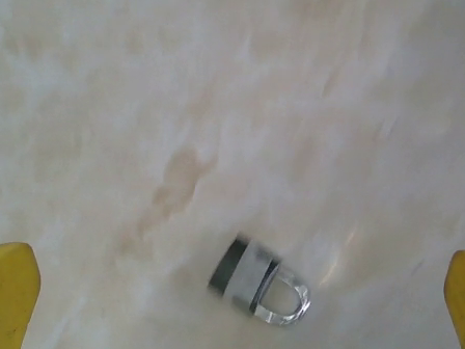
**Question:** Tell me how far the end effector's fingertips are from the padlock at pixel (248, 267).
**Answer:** around 13.2 centimeters

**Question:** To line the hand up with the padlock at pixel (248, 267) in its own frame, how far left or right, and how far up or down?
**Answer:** right by 0.4 centimeters; down by 9.4 centimeters

